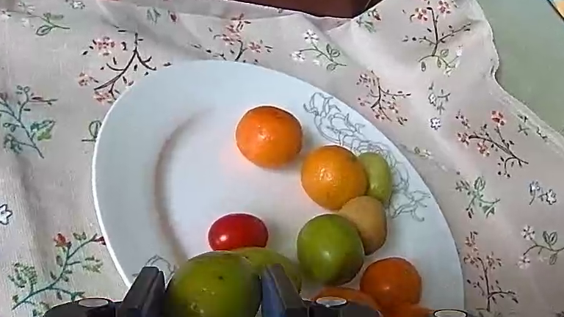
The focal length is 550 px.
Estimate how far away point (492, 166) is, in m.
0.351
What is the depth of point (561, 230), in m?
0.301
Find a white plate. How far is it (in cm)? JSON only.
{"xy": [169, 165], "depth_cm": 25.6}
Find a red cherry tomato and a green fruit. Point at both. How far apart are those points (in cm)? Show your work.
Red cherry tomato: at (234, 231), depth: about 22.5 cm
Green fruit: at (327, 241), depth: about 23.2 cm
Difference in the image plane: about 4.1 cm
Depth difference = 23.2 - 22.5 = 0.7 cm
Distance = sqrt(difference in the image plane^2 + depth difference^2) = sqrt(4.1^2 + 0.7^2) = 4.2 cm
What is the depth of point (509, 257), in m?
0.331
